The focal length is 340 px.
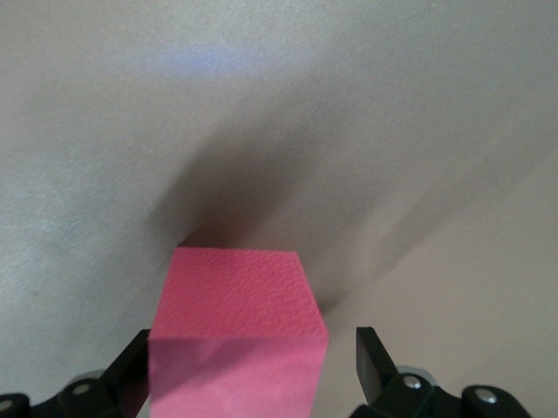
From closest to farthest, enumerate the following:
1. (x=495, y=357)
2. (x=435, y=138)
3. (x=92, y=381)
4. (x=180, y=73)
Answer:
(x=92, y=381), (x=180, y=73), (x=435, y=138), (x=495, y=357)

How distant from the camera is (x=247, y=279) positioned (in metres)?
0.14

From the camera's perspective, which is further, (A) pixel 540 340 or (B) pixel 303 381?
(A) pixel 540 340

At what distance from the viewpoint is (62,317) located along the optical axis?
0.531ft

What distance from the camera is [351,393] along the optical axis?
0.22 metres

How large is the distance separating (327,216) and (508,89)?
0.10 metres

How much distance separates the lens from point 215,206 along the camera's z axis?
151mm

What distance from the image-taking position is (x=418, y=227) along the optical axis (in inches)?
6.80

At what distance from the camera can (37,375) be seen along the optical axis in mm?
173

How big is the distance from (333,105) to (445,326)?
0.501ft

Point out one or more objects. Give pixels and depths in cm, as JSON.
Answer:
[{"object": "red block", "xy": [240, 323], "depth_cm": 11.3}]

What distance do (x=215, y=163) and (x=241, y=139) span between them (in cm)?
1.5

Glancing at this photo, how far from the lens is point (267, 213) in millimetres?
157

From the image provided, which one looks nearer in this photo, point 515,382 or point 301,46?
point 301,46

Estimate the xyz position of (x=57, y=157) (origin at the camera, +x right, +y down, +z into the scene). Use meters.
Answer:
(-0.088, -0.021, 0.132)

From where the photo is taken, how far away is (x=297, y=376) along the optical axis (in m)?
0.12

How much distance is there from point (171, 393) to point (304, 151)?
4.12 inches

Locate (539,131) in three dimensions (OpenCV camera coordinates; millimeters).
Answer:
(124, -38, 161)
